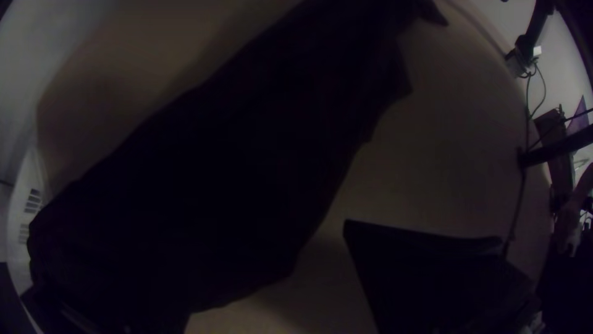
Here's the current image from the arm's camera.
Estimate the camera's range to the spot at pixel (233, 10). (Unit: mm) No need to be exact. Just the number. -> 219
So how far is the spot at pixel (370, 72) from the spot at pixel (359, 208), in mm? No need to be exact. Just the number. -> 137
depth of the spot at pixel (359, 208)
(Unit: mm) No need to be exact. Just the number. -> 175
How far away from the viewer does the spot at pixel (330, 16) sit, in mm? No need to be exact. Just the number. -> 190
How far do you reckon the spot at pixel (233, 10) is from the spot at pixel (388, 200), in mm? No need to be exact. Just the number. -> 293
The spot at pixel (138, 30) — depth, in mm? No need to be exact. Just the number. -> 212
